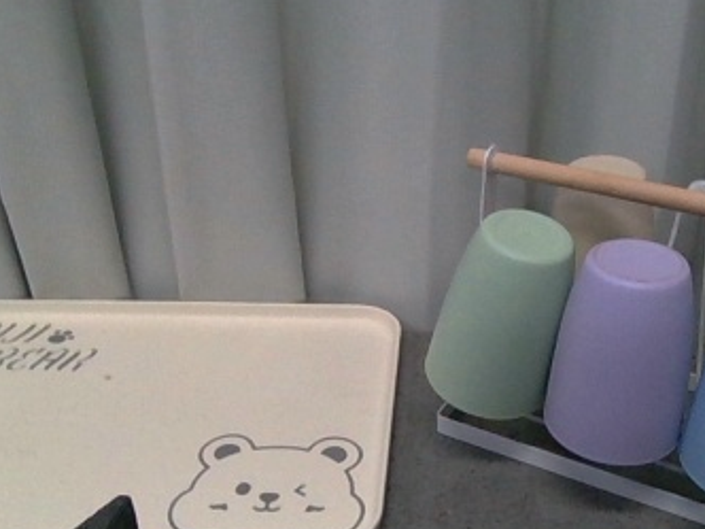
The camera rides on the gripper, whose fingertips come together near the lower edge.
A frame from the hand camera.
If the gripper were to line up with the cup rack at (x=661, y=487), would it shift left or right? Tell me briefly.
Right, judging by the image.

how much further forward from fingertips to the cup rack
Tell me briefly.
12.2 inches forward.

